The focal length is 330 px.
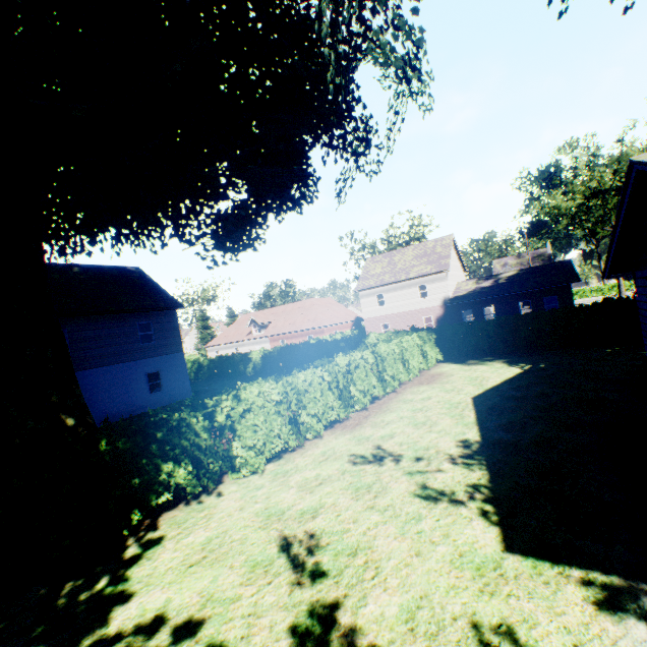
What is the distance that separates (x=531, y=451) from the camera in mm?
7427

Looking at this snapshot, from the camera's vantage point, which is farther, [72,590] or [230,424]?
[230,424]

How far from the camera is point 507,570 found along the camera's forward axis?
4373mm

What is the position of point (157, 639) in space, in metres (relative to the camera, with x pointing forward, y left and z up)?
(4.30, 2.19, -4.17)

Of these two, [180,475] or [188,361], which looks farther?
[188,361]

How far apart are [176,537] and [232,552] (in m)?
1.58

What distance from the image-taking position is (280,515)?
6.68m

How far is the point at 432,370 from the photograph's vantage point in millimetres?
18441

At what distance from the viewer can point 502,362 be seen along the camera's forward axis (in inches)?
681

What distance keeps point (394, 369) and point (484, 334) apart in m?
7.75

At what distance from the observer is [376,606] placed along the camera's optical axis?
4.18m

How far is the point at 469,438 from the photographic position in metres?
8.66

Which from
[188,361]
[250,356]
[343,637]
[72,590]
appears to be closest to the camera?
[343,637]

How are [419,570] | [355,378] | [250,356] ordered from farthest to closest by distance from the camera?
1. [250,356]
2. [355,378]
3. [419,570]

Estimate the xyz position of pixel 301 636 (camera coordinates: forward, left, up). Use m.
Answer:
(3.97, 0.26, -3.82)

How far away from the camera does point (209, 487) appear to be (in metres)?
8.56

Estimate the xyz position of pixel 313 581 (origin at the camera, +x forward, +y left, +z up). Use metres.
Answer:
(4.79, 0.14, -3.80)

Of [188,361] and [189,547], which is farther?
[188,361]

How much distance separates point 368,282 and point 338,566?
35671 mm

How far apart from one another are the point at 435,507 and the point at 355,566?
6.39 feet

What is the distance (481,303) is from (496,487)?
2896 centimetres

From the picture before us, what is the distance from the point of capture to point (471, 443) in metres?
8.40

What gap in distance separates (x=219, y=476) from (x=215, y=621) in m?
4.37
